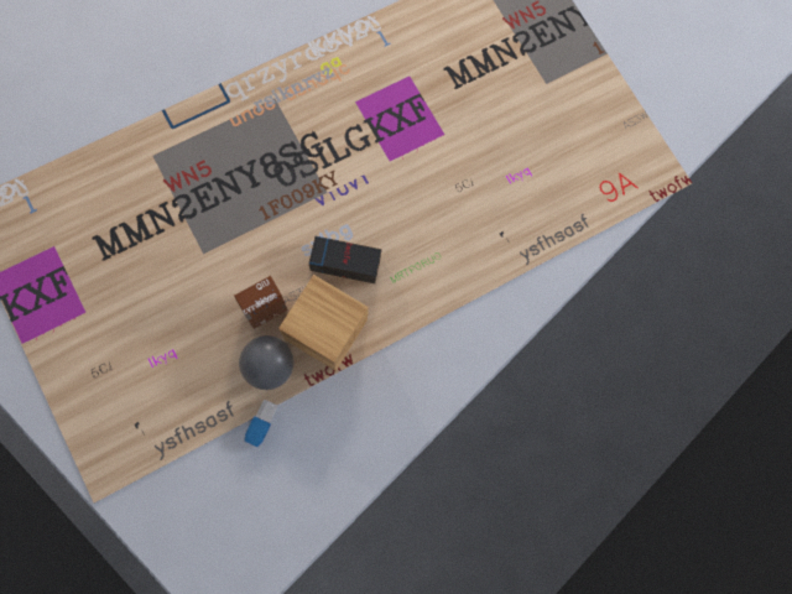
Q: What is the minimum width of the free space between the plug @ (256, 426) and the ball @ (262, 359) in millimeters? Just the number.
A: 9
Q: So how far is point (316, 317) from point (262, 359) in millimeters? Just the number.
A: 51
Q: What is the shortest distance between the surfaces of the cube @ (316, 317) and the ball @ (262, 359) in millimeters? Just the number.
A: 4
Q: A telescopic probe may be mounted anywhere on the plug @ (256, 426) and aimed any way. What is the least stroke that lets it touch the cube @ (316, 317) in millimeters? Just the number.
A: 48
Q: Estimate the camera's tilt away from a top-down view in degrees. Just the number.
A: 13
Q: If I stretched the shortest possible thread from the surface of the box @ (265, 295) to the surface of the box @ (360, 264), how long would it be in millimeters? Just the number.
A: 32
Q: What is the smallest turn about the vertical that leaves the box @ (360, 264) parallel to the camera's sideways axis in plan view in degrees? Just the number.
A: 11
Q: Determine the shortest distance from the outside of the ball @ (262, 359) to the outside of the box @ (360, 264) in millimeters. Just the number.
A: 65
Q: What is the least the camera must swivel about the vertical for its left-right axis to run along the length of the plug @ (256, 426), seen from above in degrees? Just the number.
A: 66
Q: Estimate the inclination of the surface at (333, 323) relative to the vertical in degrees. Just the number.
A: 90
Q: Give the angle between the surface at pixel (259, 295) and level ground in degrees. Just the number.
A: 0
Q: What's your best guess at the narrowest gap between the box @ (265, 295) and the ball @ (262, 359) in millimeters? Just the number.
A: 12
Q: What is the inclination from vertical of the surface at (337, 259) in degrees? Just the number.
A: 90
